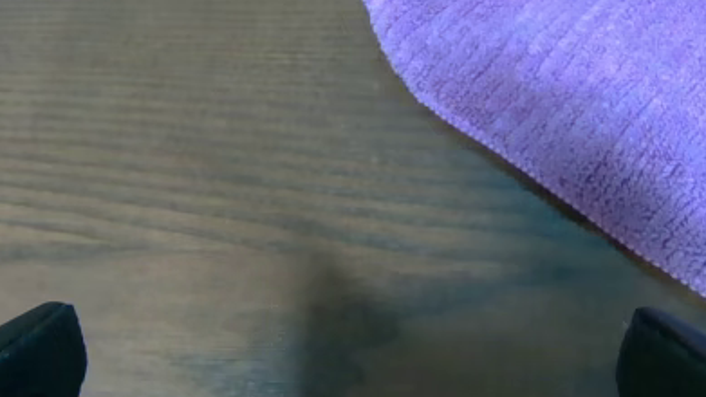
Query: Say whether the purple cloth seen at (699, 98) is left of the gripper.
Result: no
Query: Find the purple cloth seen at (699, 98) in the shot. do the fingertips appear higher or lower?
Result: lower
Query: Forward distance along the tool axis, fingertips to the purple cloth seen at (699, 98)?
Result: 0.111 m
